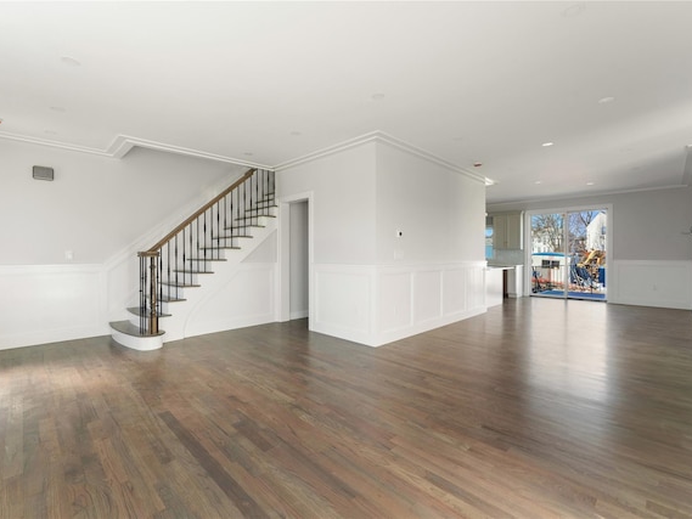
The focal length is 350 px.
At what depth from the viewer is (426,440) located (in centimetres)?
228

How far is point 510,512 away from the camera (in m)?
1.66

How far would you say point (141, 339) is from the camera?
4272 millimetres

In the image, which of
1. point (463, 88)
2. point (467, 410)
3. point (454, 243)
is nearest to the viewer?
point (467, 410)

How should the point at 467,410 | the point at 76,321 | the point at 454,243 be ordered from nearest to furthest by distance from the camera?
the point at 467,410, the point at 76,321, the point at 454,243

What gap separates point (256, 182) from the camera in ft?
22.0

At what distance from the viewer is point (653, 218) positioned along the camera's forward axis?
8160mm

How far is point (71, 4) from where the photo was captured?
6.70 ft

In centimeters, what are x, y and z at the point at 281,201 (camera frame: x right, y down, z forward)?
(-110, -99, 591)

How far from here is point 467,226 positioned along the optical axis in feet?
21.6

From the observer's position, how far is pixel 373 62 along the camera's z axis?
2.76m

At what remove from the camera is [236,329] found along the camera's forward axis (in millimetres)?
5399

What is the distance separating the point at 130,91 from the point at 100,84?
23cm

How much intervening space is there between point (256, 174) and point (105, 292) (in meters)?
3.25

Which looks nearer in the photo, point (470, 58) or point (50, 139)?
point (470, 58)

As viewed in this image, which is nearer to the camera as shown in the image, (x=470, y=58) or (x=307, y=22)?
(x=307, y=22)

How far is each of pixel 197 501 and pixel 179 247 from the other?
4.99 m

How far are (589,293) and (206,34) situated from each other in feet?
33.6

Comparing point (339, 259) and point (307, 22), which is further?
point (339, 259)

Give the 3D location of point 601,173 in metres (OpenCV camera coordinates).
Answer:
(4.75, -1.61, 6.69)

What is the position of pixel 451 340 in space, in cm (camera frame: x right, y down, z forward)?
(144, 111, 484)

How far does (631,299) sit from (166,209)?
401 inches

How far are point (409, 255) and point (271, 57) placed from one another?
10.7 ft
